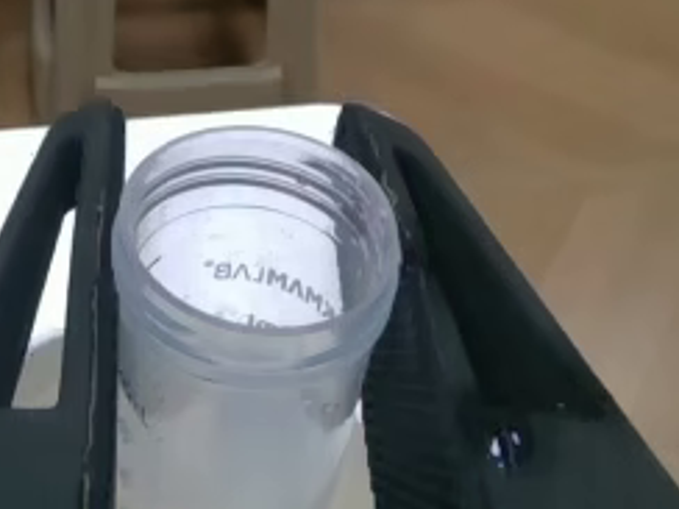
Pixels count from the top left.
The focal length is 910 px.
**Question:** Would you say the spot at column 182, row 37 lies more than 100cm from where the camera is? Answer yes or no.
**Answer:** yes

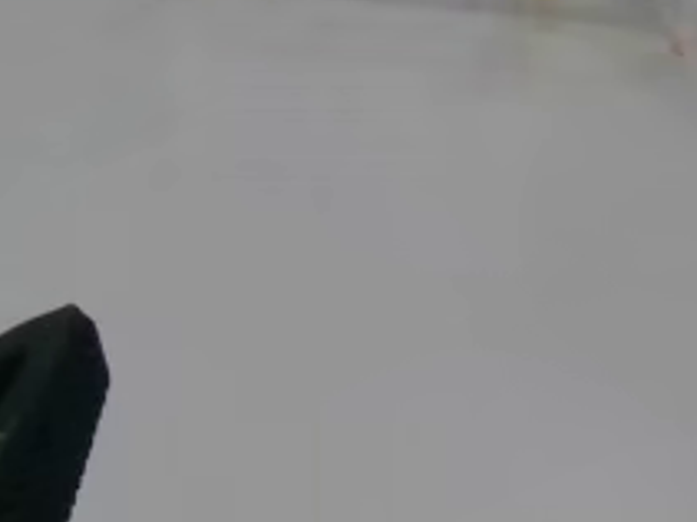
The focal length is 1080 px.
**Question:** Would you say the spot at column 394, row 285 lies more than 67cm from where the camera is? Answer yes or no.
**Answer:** no

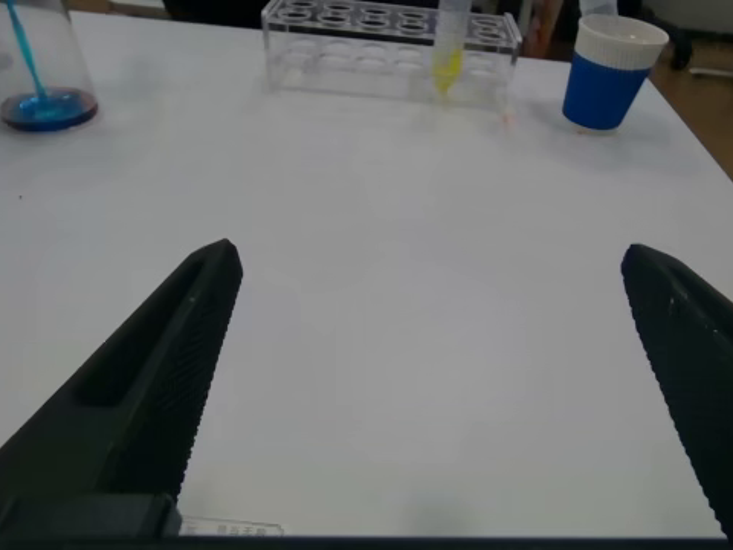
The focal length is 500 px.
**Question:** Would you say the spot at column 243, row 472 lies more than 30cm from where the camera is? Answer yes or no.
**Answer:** no

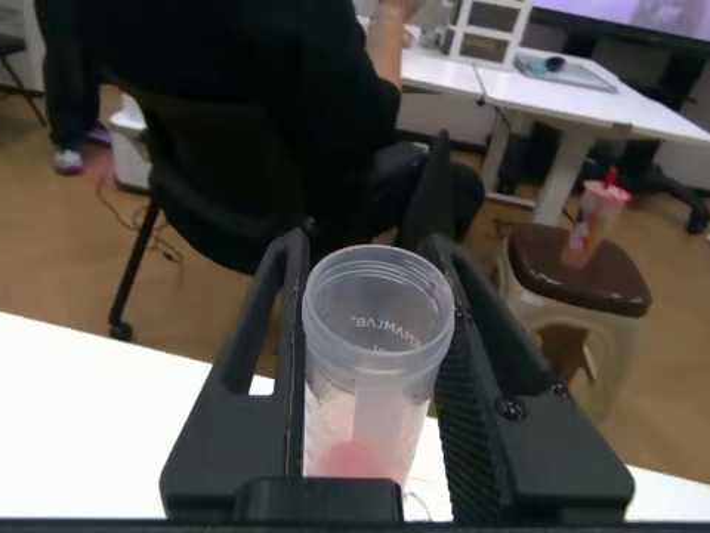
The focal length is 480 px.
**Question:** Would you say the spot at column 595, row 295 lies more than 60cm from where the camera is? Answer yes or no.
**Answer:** yes

